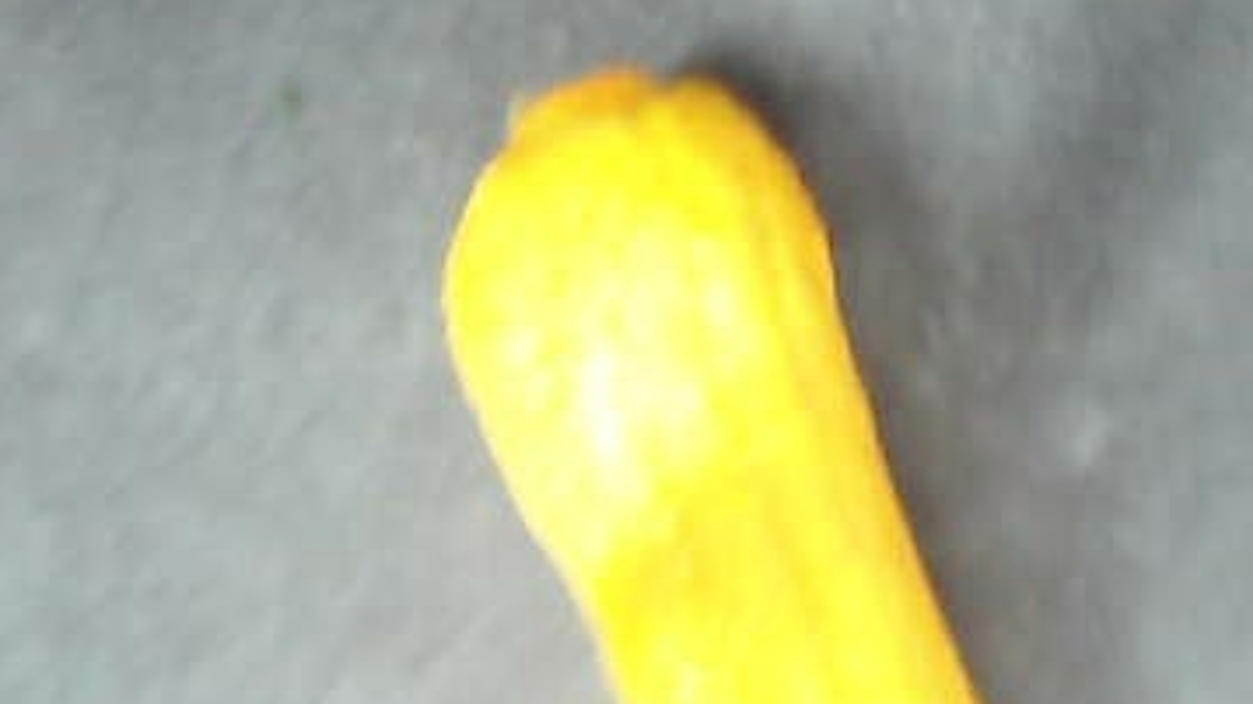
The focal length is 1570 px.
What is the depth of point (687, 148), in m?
0.17
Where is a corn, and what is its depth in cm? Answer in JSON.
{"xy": [750, 649], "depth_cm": 17.3}
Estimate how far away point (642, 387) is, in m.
0.17
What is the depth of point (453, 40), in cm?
20.0
